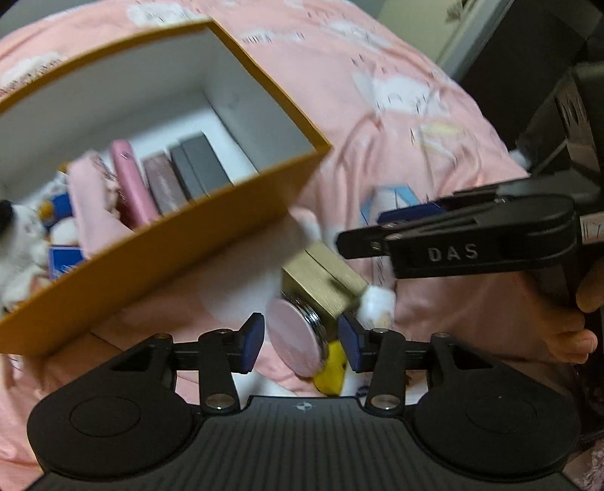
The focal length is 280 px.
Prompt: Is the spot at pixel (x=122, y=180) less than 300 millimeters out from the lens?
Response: Yes.

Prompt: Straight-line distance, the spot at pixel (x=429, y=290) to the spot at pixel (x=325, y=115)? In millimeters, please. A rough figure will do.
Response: 208 millimeters.

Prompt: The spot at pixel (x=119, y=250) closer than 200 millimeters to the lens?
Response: Yes.

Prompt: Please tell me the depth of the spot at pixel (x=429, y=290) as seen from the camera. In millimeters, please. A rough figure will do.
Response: 228 millimeters.

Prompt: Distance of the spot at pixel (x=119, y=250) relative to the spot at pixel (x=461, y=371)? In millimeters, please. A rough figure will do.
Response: 159 millimeters.

